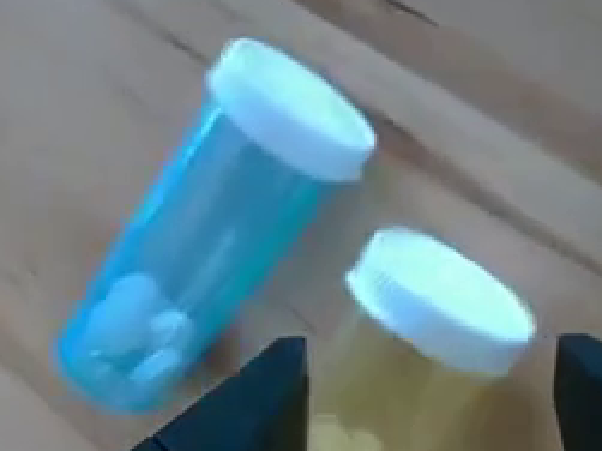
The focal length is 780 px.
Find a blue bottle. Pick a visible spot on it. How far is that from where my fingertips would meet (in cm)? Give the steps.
Where the fingertips would meet: pixel (446, 364), depth ≈ 10.9 cm
Blue bottle: pixel (200, 233), depth ≈ 12.2 cm
Ahead = object depth - fingertip depth = 12.2 - 10.9 = 1.3 cm
Right of the fingertips ≈ -3.7 cm
Down from the fingertips ≈ -1.8 cm
Distance = sqrt(ahead^2 + right^2 + down^2) = sqrt(1.3^2 + (-3.7)^2 + (-1.8)^2) = 4.3 cm
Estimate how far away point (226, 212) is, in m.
0.120
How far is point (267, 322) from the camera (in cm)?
13.8
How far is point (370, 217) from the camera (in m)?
0.129
